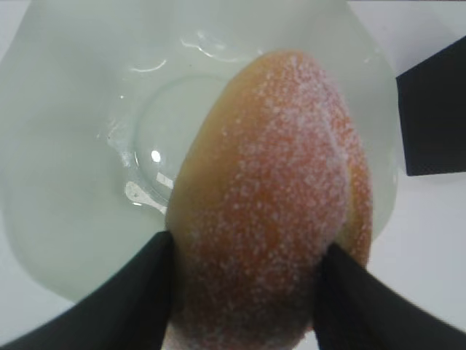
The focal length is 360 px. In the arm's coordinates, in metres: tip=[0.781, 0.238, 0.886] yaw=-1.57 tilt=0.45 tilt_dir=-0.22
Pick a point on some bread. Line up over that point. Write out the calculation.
Bread: at (272, 185)
Going straight down, the gripper lands at: (240, 257)
Offset right in the image: about 0.005 m
Offset up in the image: about 0.024 m
Image right, in the arm's axes = (cos(yaw), sin(yaw)) = (cos(-1.57), sin(-1.57)) = (0.001, -1.000)
Image up, in the arm's axes = (-sin(yaw), cos(yaw)) = (1.000, 0.001)
Move = offset right * image right + offset up * image up = 0.005 * (0.001, -1.000) + 0.024 * (1.000, 0.001) = (0.024, -0.005) m
Target = tip + move = (0.781, 0.238) + (0.024, -0.005) = (0.805, 0.233) m
Length of the move = sqrt(0.024^2 + (-0.005)^2) = 0.025 m
Lined up already (within 0.02 m)? 0.025 >= 0.02, so no
